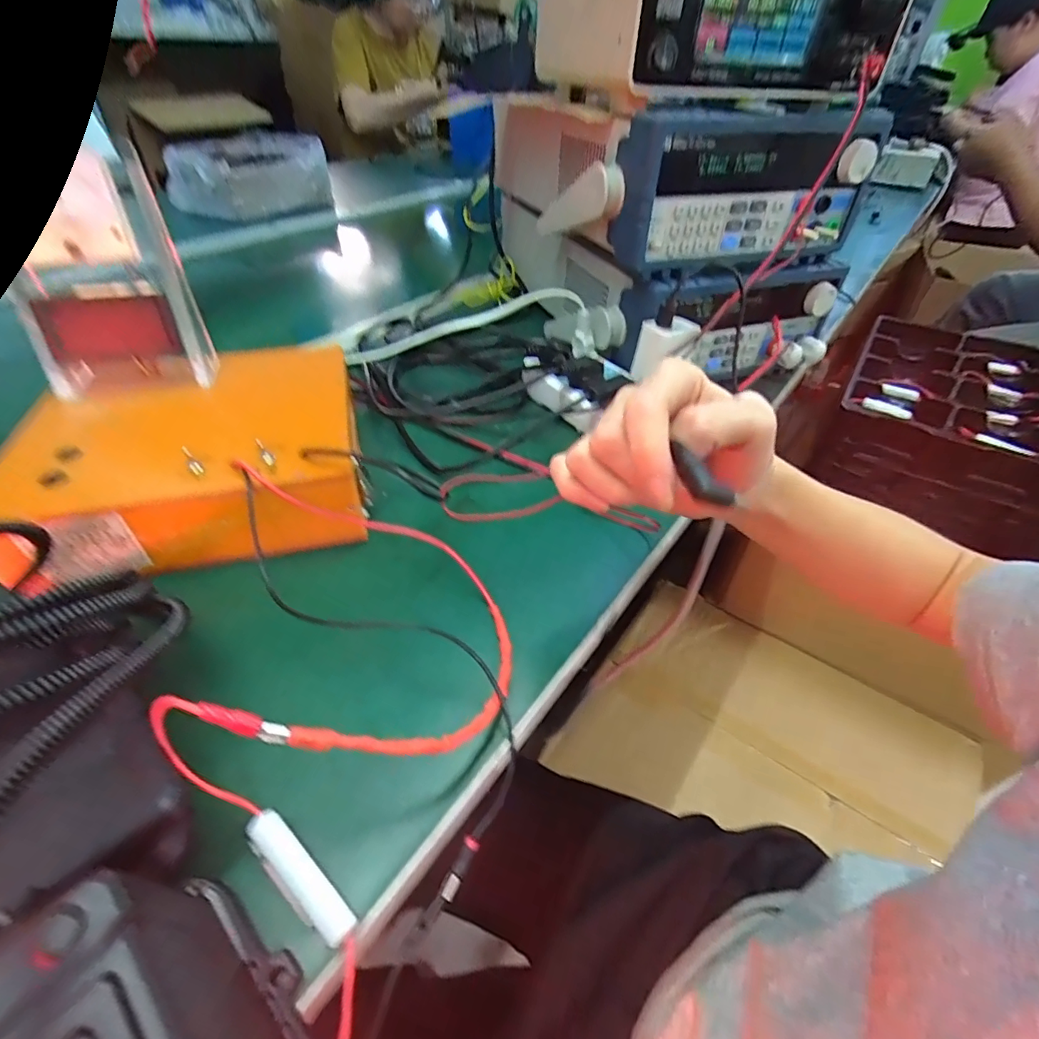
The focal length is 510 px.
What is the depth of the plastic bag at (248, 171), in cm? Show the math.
Edges: (165, 191), (327, 164)
Actual size ≈ 31.3 cm
Size in pixels = √((327 - 165)² + (191 - 164)²) = 164 px
Distance from the camera = focal length × actual size / size in pixels = 510 × 31.3 / 164 = 97.3 cm
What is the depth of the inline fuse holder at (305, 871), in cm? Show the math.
Edges: (253, 817), (345, 941)
Actual size ≈ 6.1 cm
Size in pixels = √((345 - 253)² + (941 - 817)²) = 154 px
Distance from the camera = focal length × actual size / size in pixels = 510 × 6.1 / 154 = 20.2 cm
